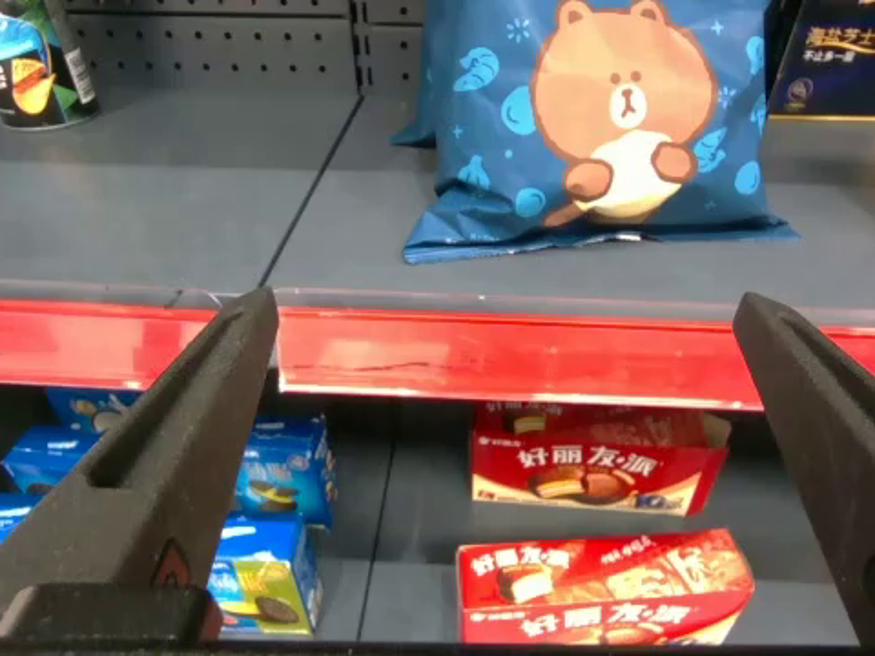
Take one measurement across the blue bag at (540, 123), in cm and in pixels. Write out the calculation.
Real size ≈ 23.4 cm
Edge pixels: (401, 133), (765, 108)
Size in pixels = √((765 - 401)² + (133 - 108)²) = 365 px
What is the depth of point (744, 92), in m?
0.32
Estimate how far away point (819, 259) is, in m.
0.32
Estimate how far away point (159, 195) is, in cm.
35.9
